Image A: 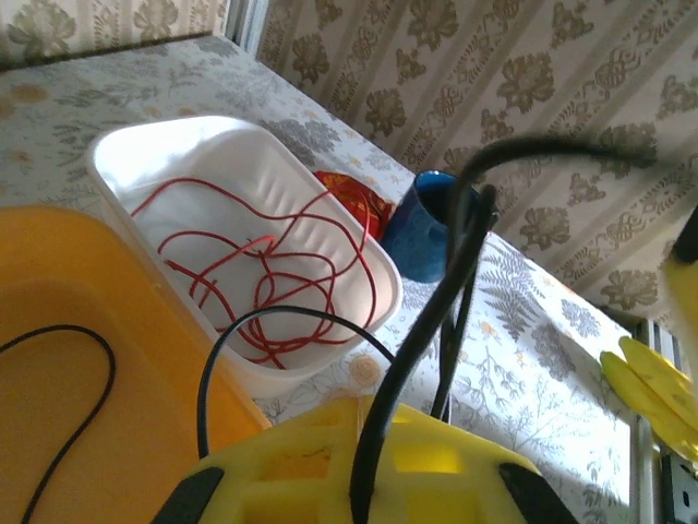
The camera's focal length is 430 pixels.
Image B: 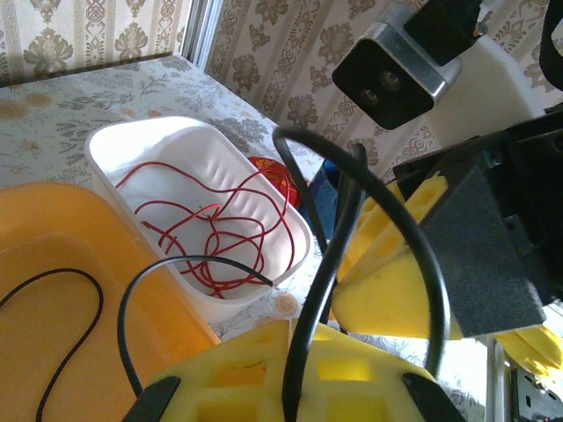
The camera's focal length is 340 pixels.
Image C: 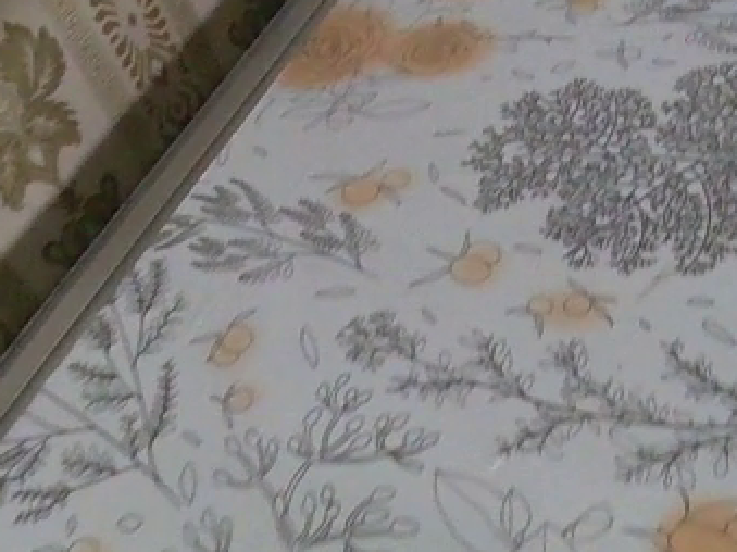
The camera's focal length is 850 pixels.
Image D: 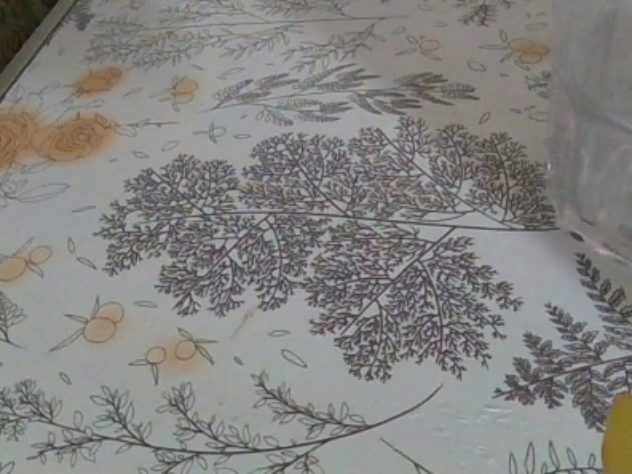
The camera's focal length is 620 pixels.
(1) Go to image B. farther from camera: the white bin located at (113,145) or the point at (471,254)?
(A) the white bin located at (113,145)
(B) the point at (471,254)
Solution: (A) the white bin located at (113,145)
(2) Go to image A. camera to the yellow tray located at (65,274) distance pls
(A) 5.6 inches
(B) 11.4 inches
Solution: (B) 11.4 inches
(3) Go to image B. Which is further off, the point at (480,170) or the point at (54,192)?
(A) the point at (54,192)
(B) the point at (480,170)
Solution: (A) the point at (54,192)
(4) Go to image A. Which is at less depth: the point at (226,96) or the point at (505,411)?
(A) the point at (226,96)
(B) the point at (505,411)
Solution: (B) the point at (505,411)
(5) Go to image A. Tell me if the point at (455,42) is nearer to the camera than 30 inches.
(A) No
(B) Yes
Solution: (B) Yes
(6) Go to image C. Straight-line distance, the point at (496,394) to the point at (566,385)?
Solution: 0.6 inches
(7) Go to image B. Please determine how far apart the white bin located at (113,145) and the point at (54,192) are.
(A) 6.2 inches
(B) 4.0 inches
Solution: (B) 4.0 inches
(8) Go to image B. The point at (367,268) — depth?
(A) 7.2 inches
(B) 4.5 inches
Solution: (B) 4.5 inches
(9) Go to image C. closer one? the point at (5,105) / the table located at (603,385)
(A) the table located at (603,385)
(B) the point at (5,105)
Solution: (A) the table located at (603,385)
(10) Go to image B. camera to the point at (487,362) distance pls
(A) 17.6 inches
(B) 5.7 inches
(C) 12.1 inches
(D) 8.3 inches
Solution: (A) 17.6 inches
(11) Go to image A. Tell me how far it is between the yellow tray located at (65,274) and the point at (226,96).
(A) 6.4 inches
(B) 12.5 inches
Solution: (B) 12.5 inches
